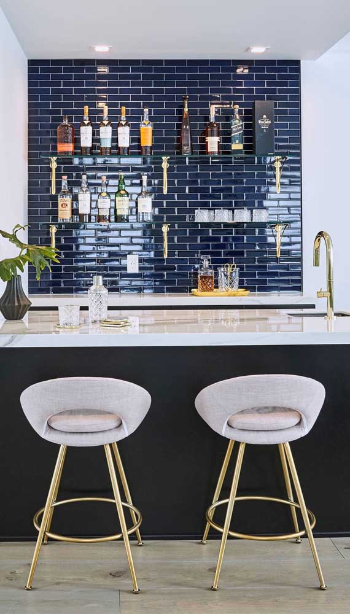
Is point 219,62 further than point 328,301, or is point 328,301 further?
point 219,62

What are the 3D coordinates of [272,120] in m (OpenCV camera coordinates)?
(0.75, -1.43, 4.66)

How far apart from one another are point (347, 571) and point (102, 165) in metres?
3.41

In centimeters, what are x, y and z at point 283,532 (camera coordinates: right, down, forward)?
(47, 97, 263)

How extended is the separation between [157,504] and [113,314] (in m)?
1.06

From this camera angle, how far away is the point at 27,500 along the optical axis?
102 inches

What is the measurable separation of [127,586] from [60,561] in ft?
1.09

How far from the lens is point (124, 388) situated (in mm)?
2111

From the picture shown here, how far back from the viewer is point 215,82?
15.6ft

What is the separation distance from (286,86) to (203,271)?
161 centimetres

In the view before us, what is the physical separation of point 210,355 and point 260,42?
2.77 m

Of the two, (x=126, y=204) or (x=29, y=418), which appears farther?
(x=126, y=204)

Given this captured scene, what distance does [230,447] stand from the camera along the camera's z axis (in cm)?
242

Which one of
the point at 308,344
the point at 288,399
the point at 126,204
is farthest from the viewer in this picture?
the point at 126,204

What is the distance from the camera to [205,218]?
4660mm

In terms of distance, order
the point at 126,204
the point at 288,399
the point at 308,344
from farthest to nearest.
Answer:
the point at 126,204, the point at 308,344, the point at 288,399

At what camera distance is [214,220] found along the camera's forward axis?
4664mm

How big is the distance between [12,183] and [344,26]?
97.8 inches

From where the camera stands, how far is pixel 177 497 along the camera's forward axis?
8.55 ft

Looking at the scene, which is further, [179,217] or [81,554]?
[179,217]

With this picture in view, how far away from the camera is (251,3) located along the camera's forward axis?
3.63 m

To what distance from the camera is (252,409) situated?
2514mm

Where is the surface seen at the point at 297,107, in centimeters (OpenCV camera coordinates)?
(96, -157, 478)
